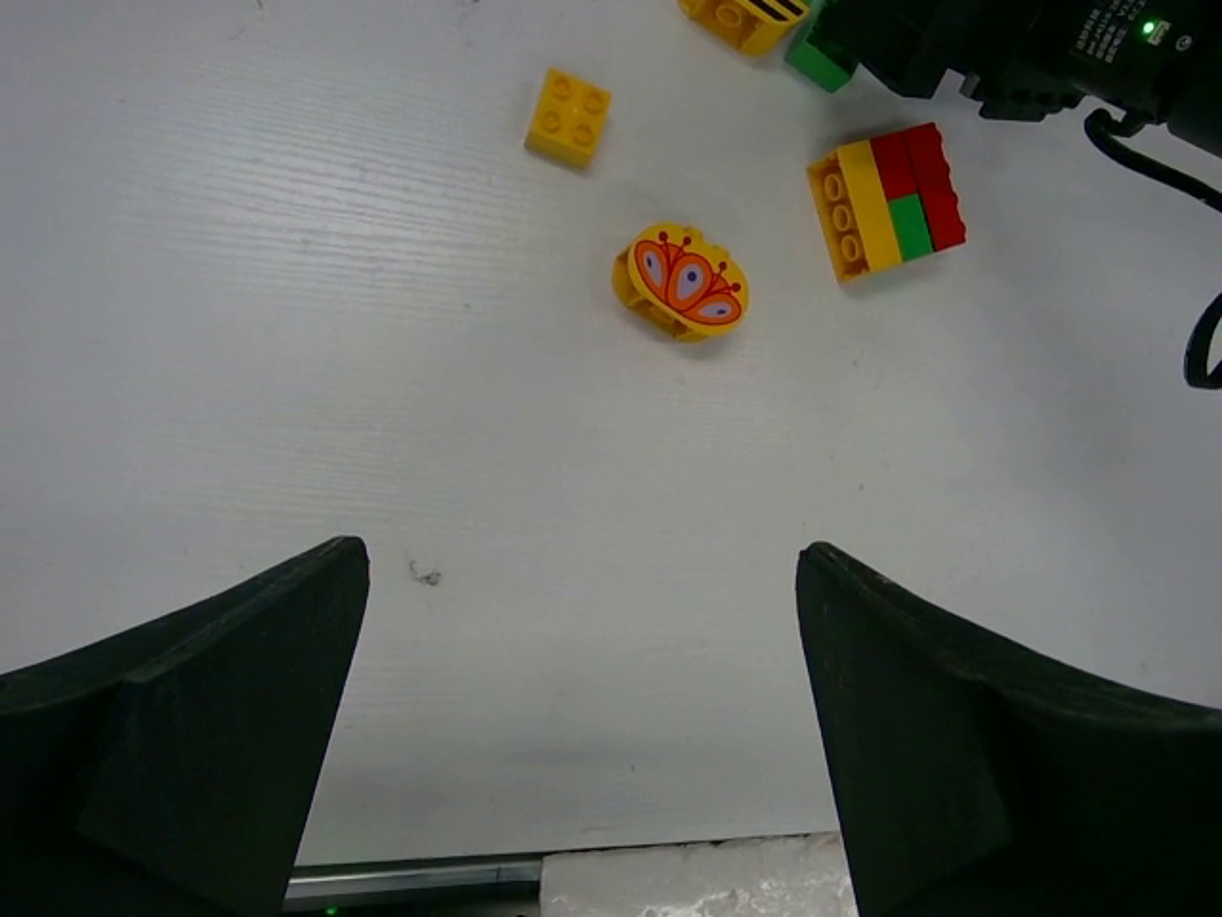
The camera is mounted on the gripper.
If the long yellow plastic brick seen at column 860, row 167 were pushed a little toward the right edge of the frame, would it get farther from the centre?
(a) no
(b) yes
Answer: (b) yes
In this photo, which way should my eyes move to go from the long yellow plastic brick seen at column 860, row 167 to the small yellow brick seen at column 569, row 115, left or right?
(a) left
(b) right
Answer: (a) left
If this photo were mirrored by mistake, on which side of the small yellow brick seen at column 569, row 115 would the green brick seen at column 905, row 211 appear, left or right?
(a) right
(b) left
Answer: (b) left
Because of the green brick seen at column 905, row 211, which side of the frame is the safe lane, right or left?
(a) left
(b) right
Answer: (a) left
